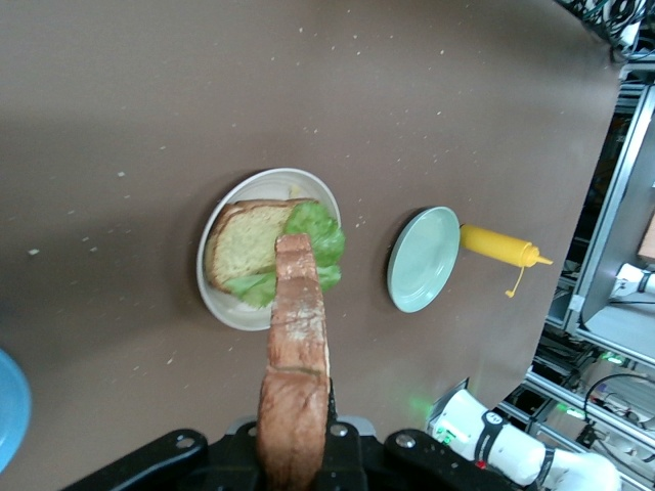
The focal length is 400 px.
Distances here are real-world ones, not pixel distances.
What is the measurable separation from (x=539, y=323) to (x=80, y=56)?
5.222 feet

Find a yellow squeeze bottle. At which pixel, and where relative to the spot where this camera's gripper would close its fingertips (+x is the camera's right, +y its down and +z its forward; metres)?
(496, 247), offset (0.322, -0.068, 0.580)

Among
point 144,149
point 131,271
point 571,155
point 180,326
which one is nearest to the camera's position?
point 144,149

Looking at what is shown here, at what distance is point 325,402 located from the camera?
116mm

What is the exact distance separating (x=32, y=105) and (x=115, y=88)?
2.36 inches

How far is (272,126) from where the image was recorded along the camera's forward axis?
434 millimetres

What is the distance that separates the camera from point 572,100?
3.294ft

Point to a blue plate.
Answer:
[9,409]

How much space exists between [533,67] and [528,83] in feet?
0.107

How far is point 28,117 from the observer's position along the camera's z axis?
0.291 metres

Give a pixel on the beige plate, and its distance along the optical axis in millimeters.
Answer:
[217, 306], 443 millimeters

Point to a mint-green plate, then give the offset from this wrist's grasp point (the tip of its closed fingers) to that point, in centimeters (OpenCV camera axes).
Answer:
[422,259], offset (17.7, -4.5, 56.3)

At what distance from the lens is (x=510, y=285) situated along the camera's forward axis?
44.27 inches

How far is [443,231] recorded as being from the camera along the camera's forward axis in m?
0.732

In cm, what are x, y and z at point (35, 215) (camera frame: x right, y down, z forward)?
(-23.6, -2.8, 31.3)

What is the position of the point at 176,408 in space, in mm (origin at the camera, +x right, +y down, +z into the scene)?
(-183, 188, 467)

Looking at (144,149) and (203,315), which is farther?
(203,315)

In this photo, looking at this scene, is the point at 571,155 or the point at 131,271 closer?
the point at 131,271

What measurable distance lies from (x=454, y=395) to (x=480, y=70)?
0.814m

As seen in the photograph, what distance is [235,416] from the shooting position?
1.769 feet

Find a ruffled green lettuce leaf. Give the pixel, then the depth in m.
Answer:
[318, 235], 0.491 m

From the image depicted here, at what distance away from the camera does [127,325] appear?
15.51 inches
